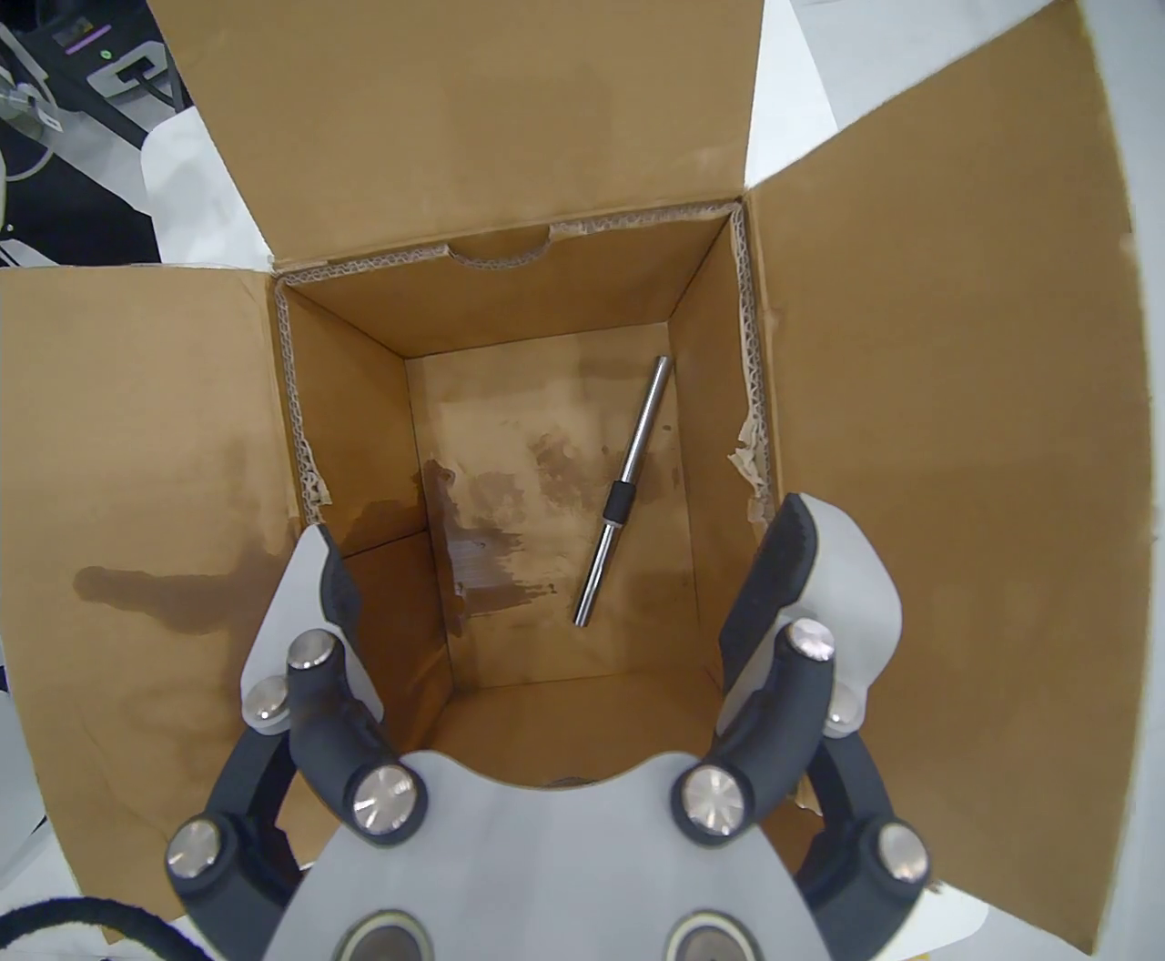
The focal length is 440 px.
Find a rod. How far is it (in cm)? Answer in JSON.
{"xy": [621, 499], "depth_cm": 33.9}
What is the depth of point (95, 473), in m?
0.175
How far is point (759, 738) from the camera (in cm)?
6.4
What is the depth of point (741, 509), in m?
0.248
